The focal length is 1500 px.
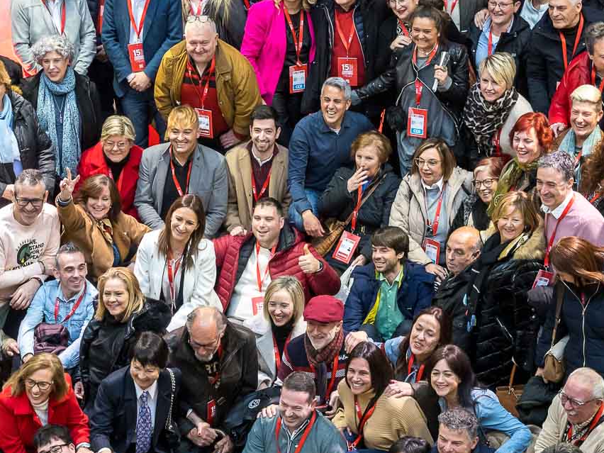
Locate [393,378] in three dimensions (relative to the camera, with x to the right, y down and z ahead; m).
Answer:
(0.45, 0.76, 7.49)

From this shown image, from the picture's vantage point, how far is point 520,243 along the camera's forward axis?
777 cm

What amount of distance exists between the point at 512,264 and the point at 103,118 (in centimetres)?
327

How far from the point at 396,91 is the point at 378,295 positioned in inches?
62.3

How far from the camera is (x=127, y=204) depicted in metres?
9.09

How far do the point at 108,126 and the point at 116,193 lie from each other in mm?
407

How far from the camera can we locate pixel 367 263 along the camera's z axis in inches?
327

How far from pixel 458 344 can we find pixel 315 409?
2.95ft

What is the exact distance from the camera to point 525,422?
771 cm

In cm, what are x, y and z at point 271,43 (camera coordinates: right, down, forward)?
(-19, -112, 918)

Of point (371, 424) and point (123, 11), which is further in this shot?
point (123, 11)

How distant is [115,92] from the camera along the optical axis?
32.2 feet

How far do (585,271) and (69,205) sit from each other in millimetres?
3101

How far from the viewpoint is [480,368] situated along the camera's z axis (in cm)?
790

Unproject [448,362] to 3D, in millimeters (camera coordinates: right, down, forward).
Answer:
(688, 640, 7085)

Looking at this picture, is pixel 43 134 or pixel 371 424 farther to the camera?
pixel 43 134

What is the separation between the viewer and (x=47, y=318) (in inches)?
328

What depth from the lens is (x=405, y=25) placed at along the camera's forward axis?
9.11 meters

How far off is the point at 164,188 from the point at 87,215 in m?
0.50

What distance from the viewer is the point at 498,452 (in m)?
7.09
